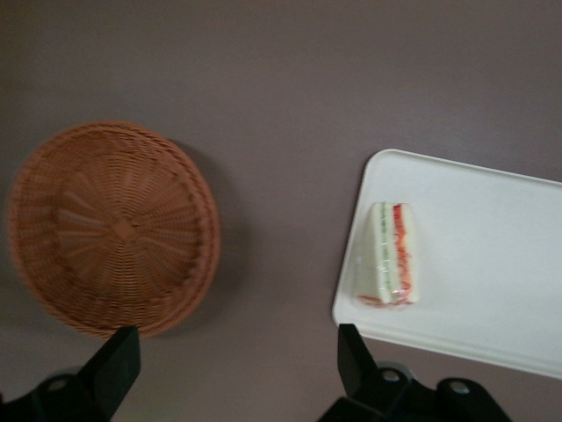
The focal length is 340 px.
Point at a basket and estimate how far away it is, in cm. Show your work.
Position in the image: (114, 221)
Edges: (9, 229), (219, 229)
Size in pixels = 219 − 9 = 210 px
Real size ≈ 29.1 cm
Depth = focal length × real size / size in pixels = 340 × 29.1 / 210 = 47.1 cm
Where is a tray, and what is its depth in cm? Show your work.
Position in the image: (488, 224)
Edges: (445, 352), (483, 168)
Size in pixels = √((483 − 445)² + (352 − 168)²) = 188 px
Real size ≈ 26.4 cm
Depth = focal length × real size / size in pixels = 340 × 26.4 / 188 = 47.7 cm
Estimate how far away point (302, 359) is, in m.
0.502
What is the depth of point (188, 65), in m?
0.468
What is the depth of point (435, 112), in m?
0.453
